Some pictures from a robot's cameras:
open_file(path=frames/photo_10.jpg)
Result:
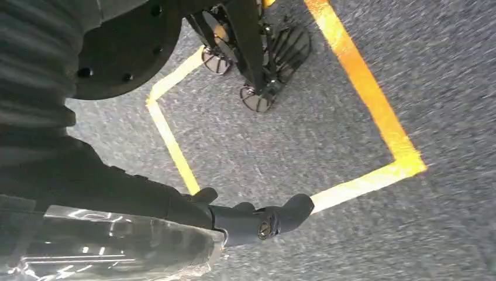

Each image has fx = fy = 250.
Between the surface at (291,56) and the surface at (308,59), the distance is 4 cm.
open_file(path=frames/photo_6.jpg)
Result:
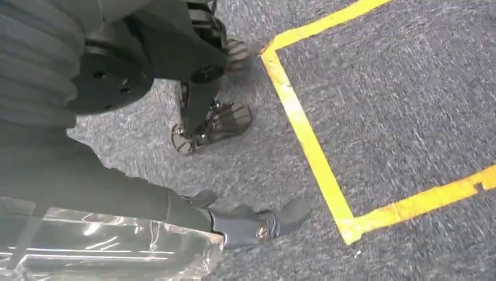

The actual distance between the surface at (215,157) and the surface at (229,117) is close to 12 cm.
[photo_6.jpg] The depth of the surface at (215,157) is 68 cm.
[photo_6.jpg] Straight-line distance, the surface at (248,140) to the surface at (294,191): 18 cm.
